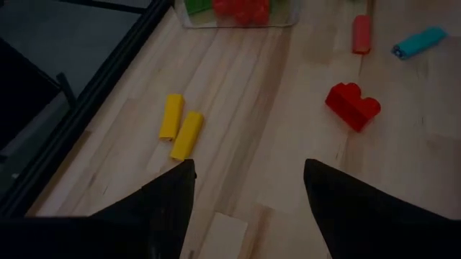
Sweeping a ruler's edge bottom-to-top across the picture, which object does it meet first, the red block at (x=357, y=110) or the small blue block at (x=425, y=39)? the red block
Suppose you stand behind the camera facing the same way. Which shoulder, left or right, is the red block at (x=357, y=110) farther from? left
